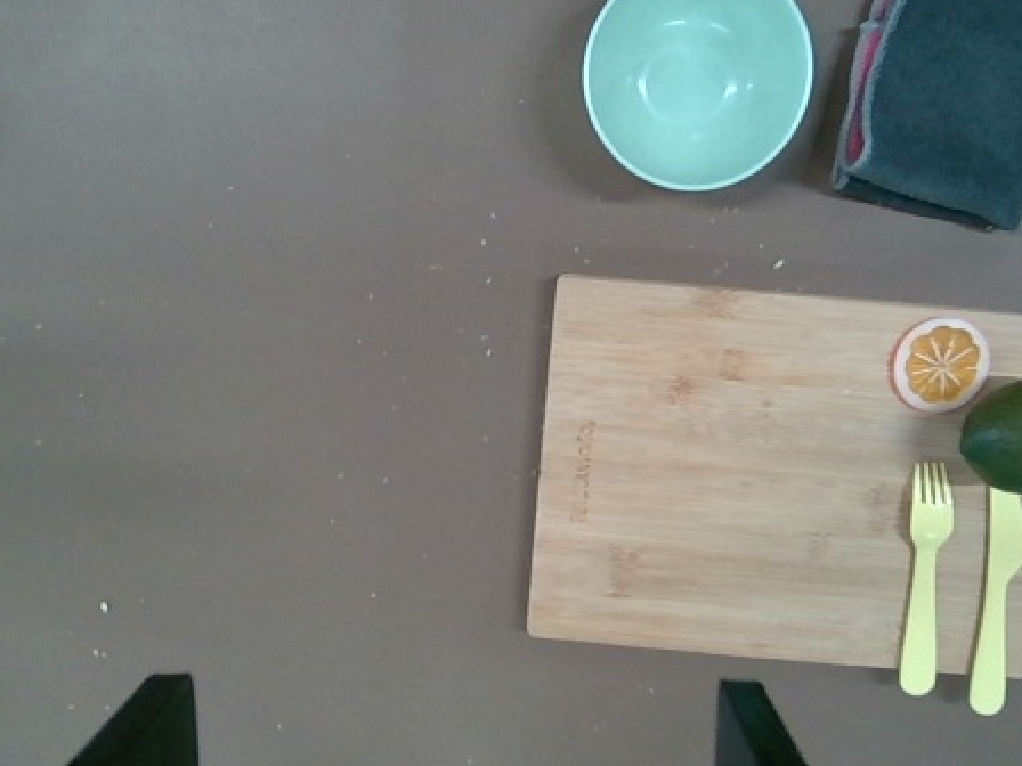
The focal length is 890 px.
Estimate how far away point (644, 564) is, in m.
0.563
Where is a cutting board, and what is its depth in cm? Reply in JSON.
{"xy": [733, 445], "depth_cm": 54.1}
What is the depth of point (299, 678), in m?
0.608
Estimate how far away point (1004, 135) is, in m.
0.488
